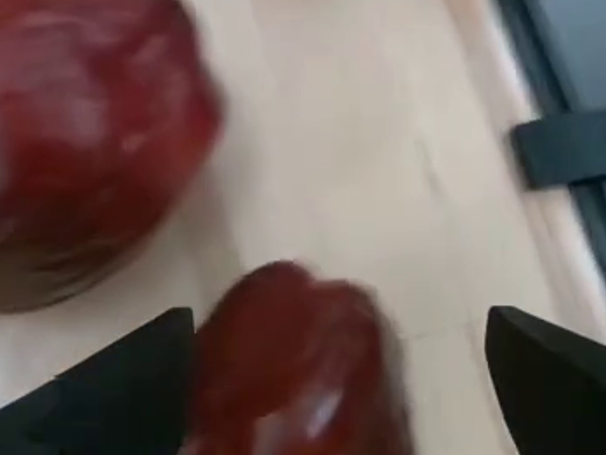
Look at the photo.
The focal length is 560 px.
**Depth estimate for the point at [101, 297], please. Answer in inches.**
6.9 in

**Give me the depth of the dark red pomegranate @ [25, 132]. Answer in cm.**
11.4 cm

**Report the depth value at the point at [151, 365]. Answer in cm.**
8.0 cm

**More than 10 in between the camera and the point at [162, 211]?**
nope

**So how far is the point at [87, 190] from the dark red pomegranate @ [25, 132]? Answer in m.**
0.017 m

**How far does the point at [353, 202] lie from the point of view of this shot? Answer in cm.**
19.9 cm

